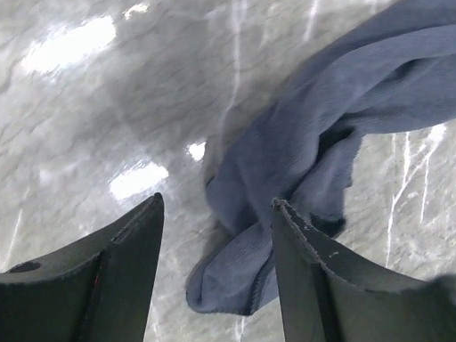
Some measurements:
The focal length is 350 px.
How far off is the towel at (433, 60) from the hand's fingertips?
180 millimeters
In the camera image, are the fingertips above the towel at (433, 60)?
no
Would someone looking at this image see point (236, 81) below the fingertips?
no
